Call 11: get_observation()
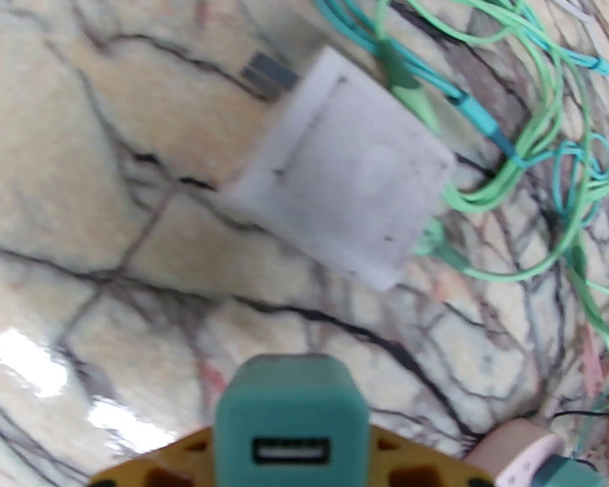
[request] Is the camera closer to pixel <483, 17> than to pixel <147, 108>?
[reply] no
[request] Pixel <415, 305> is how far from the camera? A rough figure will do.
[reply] 162 mm
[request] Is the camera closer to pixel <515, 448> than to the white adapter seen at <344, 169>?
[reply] no
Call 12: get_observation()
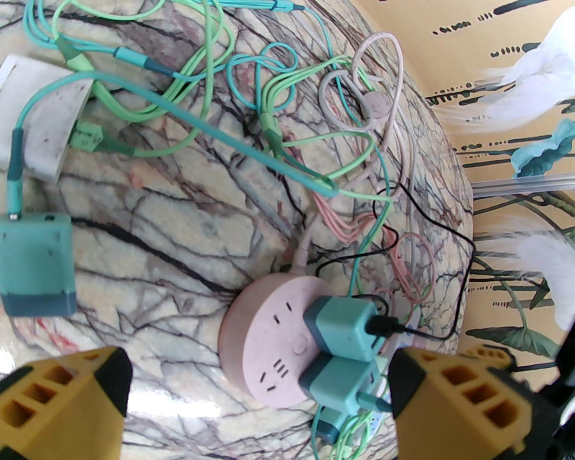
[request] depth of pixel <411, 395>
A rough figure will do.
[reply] 73 mm
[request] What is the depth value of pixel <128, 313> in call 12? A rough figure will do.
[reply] 153 mm
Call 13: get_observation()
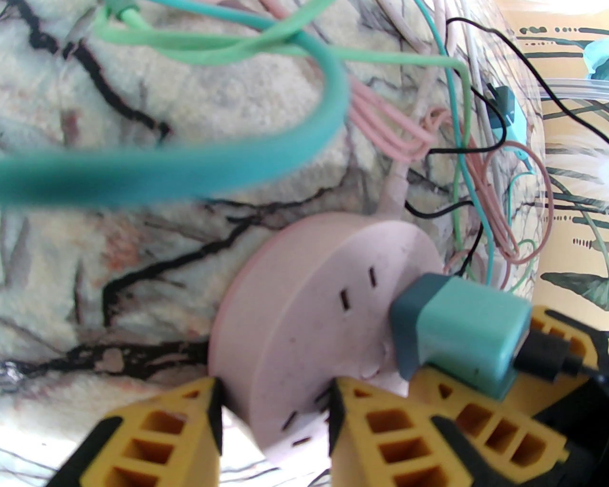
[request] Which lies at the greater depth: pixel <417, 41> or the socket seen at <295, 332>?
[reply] pixel <417, 41>
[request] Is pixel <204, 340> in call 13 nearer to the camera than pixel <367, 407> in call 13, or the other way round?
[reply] pixel <367, 407> in call 13
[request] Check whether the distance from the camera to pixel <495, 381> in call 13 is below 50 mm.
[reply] no
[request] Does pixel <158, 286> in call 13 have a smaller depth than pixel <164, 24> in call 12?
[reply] yes
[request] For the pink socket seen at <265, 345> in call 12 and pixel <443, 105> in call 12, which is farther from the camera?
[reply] pixel <443, 105> in call 12
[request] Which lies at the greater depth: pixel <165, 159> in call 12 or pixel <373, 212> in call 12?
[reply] pixel <373, 212> in call 12
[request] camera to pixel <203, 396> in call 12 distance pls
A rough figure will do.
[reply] 177 mm
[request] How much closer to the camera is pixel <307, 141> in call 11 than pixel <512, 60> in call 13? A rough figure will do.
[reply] 207 mm
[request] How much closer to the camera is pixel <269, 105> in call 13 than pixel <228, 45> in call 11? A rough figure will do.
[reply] 27 mm
